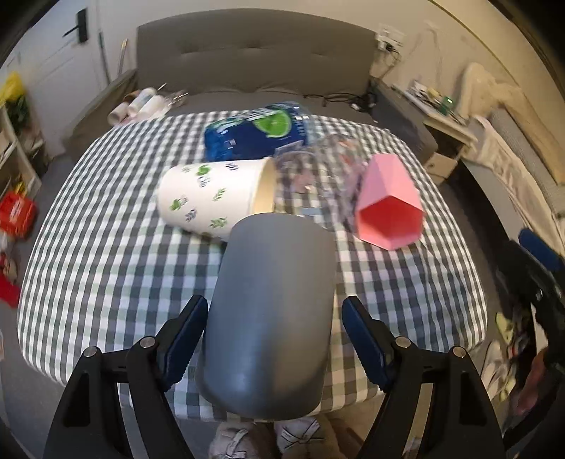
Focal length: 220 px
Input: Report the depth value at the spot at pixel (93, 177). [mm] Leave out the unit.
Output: 212
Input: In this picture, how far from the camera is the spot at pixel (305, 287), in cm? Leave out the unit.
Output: 9.6
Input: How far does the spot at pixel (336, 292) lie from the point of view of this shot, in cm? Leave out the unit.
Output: 16.9
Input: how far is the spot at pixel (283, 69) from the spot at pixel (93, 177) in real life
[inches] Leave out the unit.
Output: 37.1
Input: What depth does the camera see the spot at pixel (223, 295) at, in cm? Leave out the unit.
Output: 9.8
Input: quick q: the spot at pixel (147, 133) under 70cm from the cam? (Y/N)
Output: Y.
